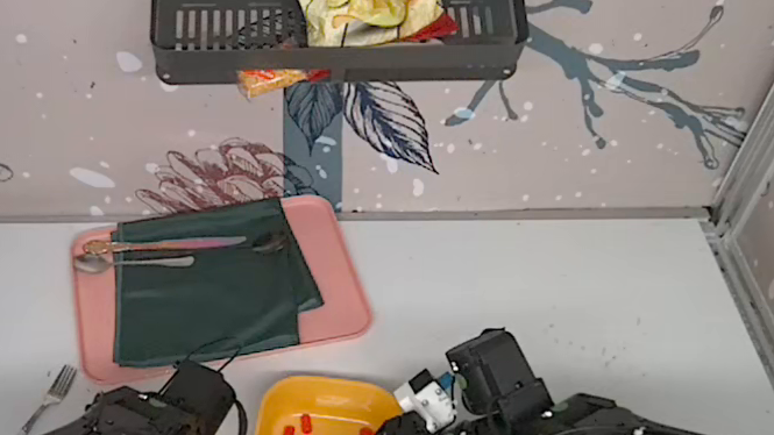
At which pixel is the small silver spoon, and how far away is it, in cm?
(87, 261), 116.2 cm
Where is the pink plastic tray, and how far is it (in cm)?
(321, 228), 121.6 cm
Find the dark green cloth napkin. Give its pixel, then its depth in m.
(187, 306), 1.134 m
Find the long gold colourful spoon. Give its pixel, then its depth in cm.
(92, 247), 119.2 cm
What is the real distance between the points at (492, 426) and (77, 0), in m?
0.703
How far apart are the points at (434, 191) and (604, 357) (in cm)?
34.7
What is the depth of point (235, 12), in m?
0.957
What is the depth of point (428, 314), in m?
1.111
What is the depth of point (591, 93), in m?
1.157
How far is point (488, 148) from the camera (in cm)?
121.6
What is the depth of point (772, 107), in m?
1.132
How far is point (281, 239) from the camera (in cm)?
118.6
